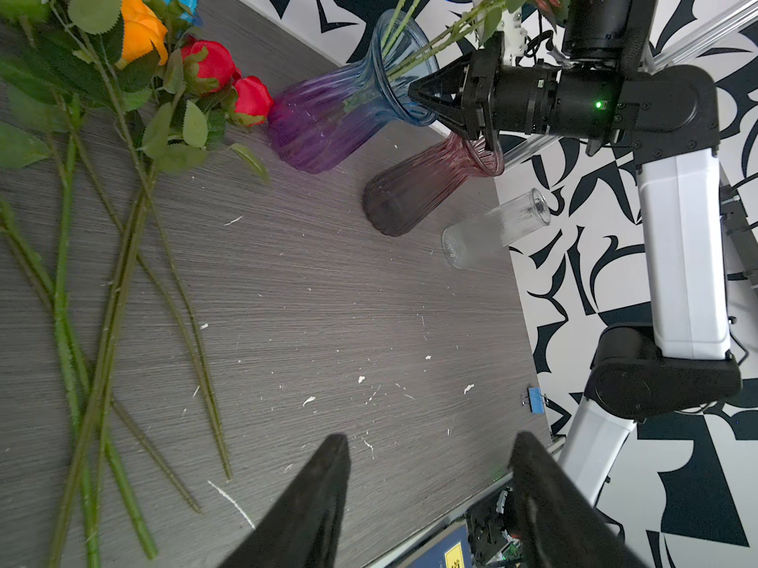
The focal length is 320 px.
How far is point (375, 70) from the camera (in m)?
0.327
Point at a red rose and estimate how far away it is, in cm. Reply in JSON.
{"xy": [212, 72], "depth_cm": 34.9}
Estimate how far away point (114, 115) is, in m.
0.310
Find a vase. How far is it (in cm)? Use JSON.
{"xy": [411, 188], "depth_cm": 47.2}
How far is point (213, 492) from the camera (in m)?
0.286
